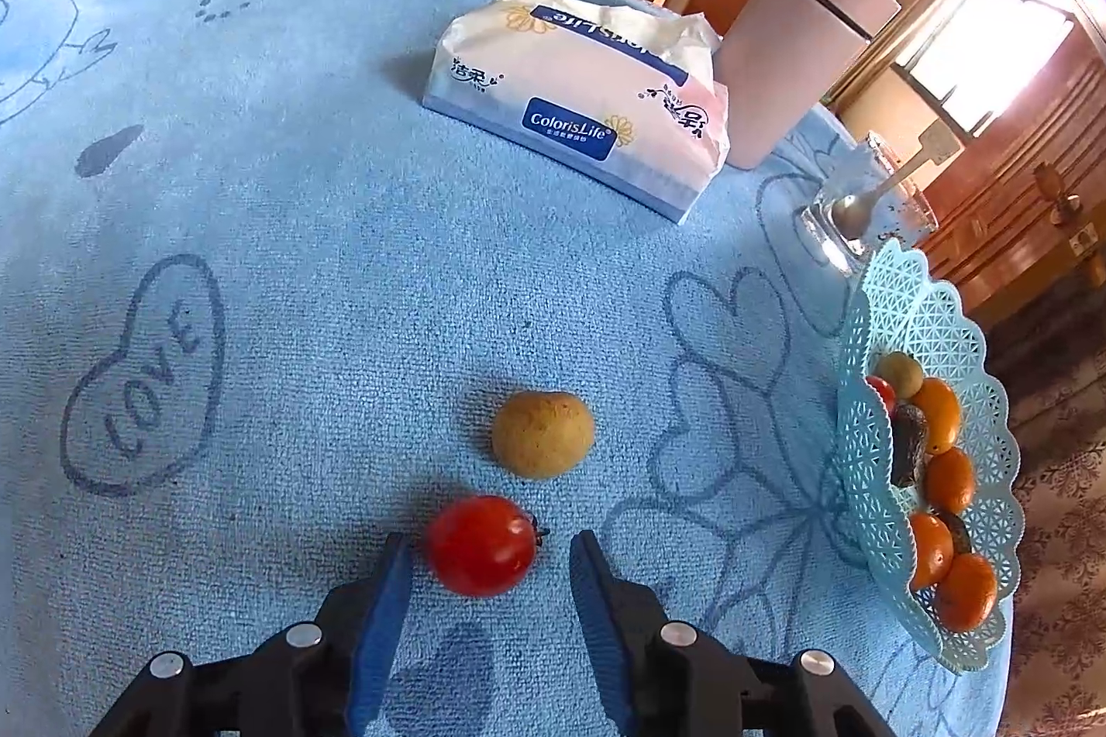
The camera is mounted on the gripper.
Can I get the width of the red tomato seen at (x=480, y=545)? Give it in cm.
2.6 cm

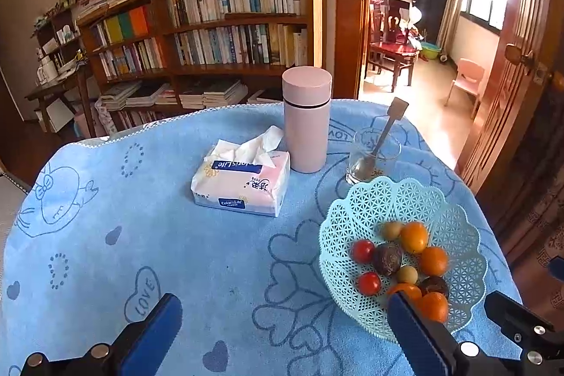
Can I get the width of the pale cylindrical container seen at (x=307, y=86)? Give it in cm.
6.1 cm

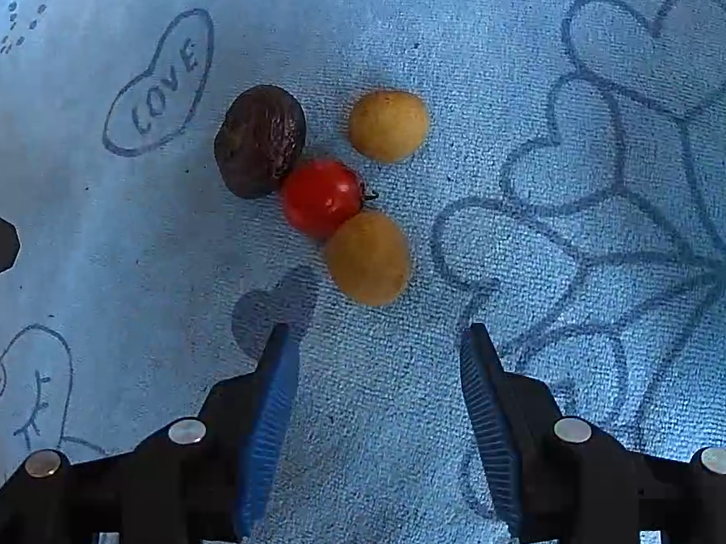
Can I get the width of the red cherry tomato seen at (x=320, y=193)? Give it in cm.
2.7 cm

